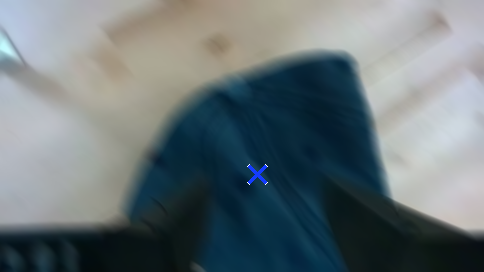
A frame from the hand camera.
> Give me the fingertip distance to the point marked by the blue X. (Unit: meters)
0.059 meters
